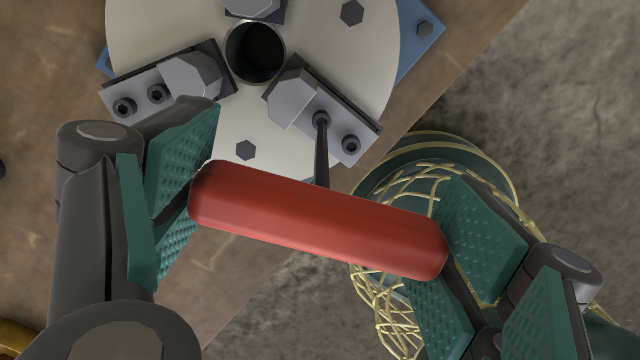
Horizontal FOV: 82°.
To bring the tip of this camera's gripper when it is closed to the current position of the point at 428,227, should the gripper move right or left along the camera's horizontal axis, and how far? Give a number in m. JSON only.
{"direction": "right", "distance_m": 0.035}

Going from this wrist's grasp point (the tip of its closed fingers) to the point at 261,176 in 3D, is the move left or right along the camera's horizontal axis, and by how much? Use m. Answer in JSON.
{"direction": "left", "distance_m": 0.019}

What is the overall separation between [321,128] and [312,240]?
11.7 cm

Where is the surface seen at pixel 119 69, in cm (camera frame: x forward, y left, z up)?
(27.4, 14.8, 8.2)

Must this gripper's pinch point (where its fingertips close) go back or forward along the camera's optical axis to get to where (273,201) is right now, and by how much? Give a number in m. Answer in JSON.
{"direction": "back", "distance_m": 0.018}

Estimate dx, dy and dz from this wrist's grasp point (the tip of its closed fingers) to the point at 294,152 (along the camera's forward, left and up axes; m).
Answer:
(0.171, 0.021, 0.034)

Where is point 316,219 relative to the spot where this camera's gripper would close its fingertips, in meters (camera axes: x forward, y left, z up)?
(-0.017, 0.001, 0.000)

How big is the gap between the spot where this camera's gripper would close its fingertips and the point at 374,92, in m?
0.176

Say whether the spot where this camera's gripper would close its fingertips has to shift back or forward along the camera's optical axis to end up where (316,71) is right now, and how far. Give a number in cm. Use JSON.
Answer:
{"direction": "forward", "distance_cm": 13.4}

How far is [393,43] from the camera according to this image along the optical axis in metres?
0.267

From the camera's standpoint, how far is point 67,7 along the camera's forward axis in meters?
0.334

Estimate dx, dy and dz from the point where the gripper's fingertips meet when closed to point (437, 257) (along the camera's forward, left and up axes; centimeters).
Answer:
(-1.2, -3.7, -1.2)

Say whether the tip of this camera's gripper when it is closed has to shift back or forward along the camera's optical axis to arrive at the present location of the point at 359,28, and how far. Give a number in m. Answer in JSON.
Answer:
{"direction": "forward", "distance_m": 0.134}

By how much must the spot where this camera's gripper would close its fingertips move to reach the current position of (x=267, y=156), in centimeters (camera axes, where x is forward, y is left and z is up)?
(17.3, 4.3, 3.1)

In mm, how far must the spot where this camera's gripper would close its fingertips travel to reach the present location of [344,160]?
144

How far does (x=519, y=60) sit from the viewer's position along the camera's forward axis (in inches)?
44.07

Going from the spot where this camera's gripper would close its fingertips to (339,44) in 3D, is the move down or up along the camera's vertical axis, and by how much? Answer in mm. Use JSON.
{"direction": "up", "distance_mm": 110}

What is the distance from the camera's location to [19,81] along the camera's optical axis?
1.182ft

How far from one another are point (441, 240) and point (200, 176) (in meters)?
0.077
